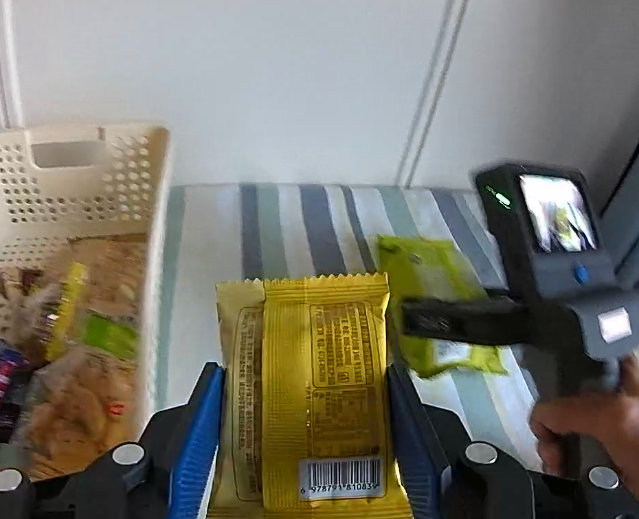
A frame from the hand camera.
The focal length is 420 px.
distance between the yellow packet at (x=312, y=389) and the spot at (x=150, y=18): 34.0 cm
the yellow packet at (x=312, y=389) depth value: 10.6 cm
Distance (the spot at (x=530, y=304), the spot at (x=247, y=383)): 13.3 cm
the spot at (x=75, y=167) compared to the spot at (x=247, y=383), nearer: The spot at (x=247, y=383)
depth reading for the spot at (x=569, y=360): 15.3 cm
